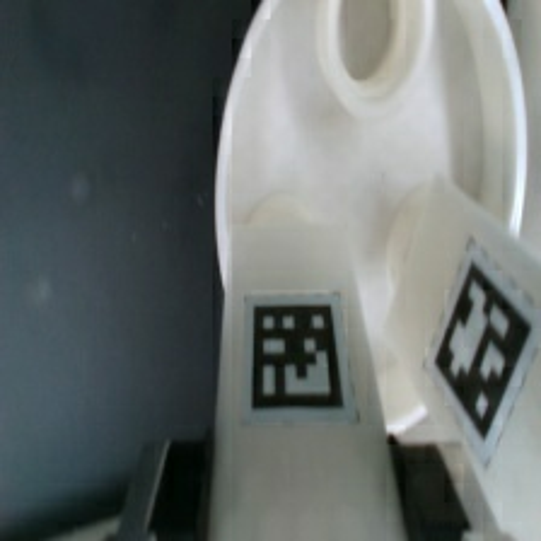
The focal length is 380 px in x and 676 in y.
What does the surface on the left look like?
It is a plain, dark grey surface with a few faint pale spots.
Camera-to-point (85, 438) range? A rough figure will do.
Roughly 17 centimeters.
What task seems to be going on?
Gripping or handling a white plastic object
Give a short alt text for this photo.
Gripper fingers with square markers over a rounded white object
